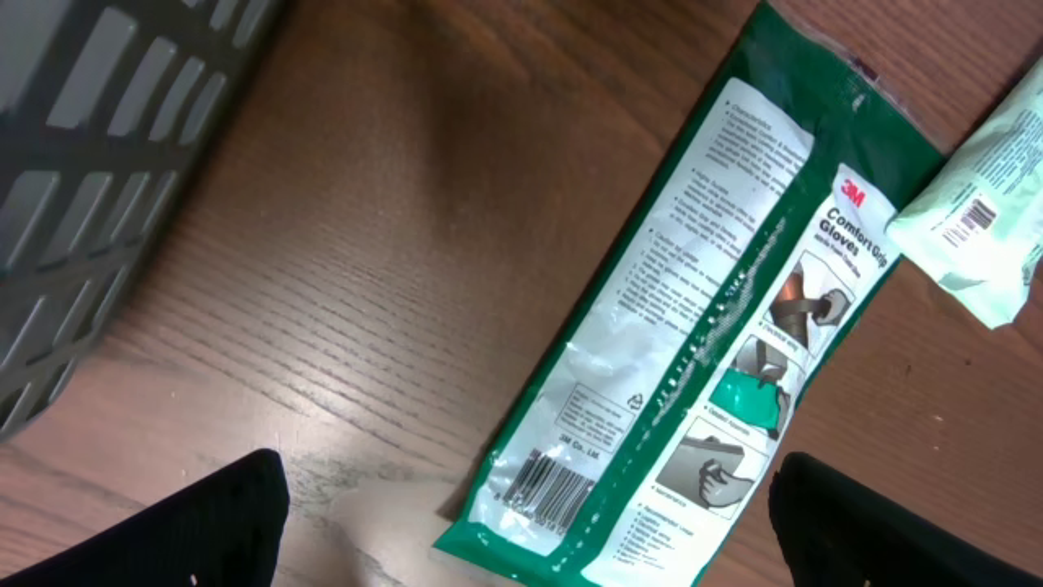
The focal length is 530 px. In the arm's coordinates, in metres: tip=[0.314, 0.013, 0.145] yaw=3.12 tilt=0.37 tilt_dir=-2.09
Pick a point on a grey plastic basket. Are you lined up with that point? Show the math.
Grey plastic basket: at (121, 67)
Going straight down, the gripper lands at: (463, 322)
Error right in the picture ≈ -0.081 m
Error up in the picture ≈ 0.079 m
Picture right, in the arm's axes = (cos(yaw), sin(yaw)) = (cos(3.12), sin(3.12)) = (-1.000, 0.022)
Picture up, in the arm's axes = (-sin(yaw), cos(yaw)) = (-0.022, -1.000)
Move = error right × picture right + error up × picture up = -0.081 × (-1.000, 0.022) + 0.079 × (-0.022, -1.000) = (0.079, -0.081) m
Target = tip + move = (0.314, 0.013) + (0.079, -0.081) = (0.393, -0.068) m
Length of the move = √(0.079² + (-0.081)²) = 0.113 m
Lined up (within 0.02 m)? 0.113 ≥ 0.02, so no
